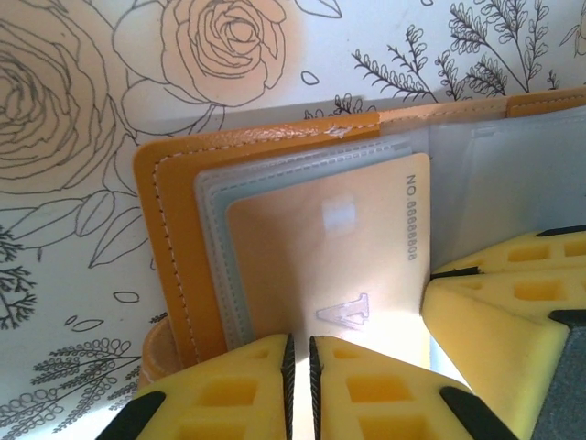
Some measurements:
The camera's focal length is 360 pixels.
Would you say the surface at <270, 298> sits under 6 cm away from the camera? Yes or no?
no

Quick one: depth of the surface at <421, 136>?
9.3 cm

From the camera, how far is the surface at <68, 332>?
7.8 cm

